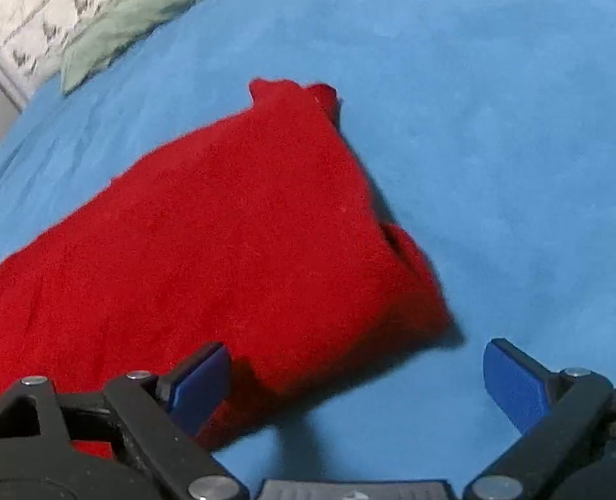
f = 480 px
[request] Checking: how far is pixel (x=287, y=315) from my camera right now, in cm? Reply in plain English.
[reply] Pixel (x=287, y=315) is at a depth of 16.4cm.
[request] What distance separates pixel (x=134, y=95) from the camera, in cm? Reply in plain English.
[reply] From the lens, pixel (x=134, y=95) is about 65.3cm away.
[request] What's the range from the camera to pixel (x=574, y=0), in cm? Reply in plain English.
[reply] Pixel (x=574, y=0) sits 23.8cm from the camera.
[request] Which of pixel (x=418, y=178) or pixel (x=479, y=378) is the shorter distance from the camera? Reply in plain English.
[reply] Of pixel (x=418, y=178) and pixel (x=479, y=378), the shallower in depth is pixel (x=479, y=378).
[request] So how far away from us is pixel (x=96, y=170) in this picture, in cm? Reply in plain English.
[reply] Pixel (x=96, y=170) lies at roughly 47.7cm from the camera.
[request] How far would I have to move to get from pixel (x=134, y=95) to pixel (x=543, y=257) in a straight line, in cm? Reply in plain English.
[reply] distance from pixel (x=134, y=95) to pixel (x=543, y=257) is roughly 64.7cm
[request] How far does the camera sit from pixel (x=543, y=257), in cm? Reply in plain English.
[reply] Pixel (x=543, y=257) appears at a camera distance of 14.9cm.
